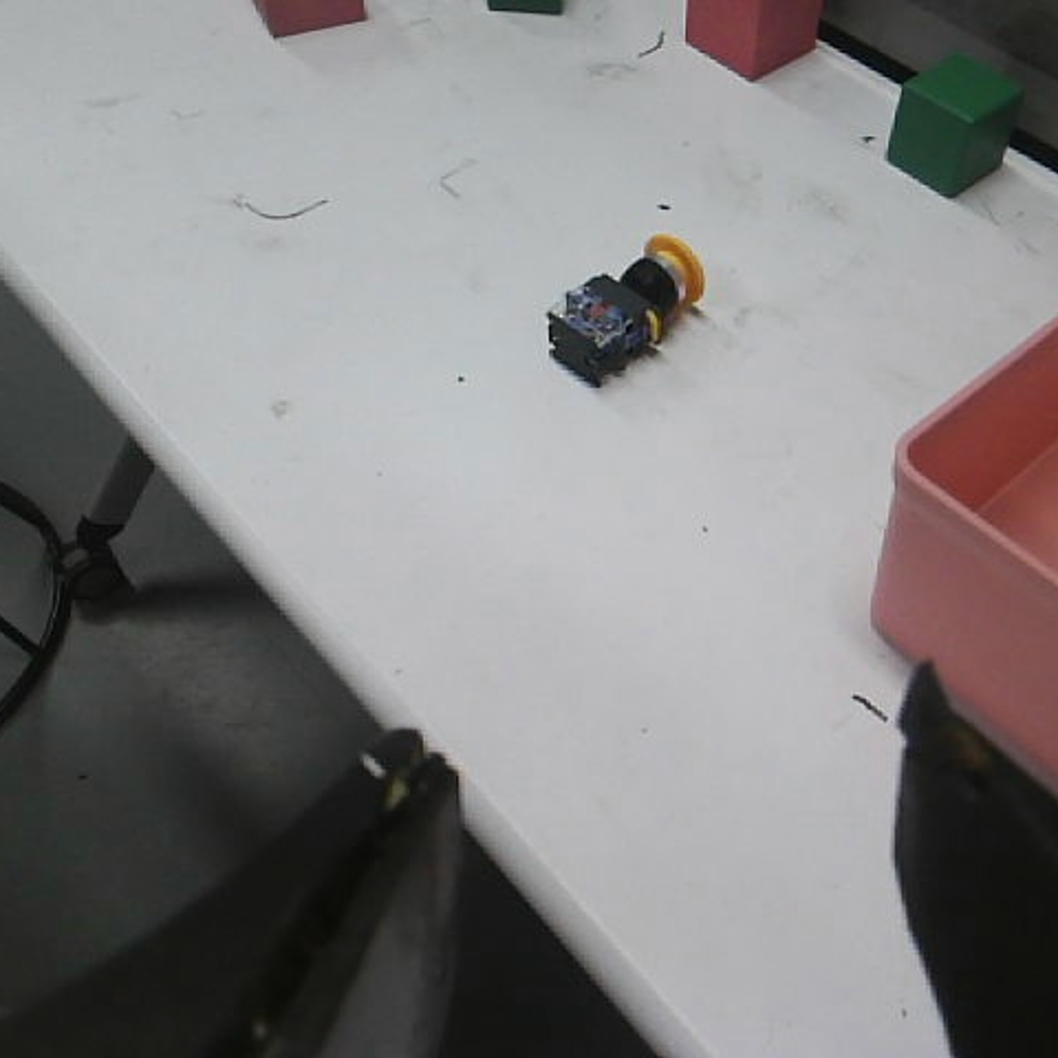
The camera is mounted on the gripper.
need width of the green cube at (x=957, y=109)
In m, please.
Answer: 0.062 m
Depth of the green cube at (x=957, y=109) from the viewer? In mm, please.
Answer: 571 mm
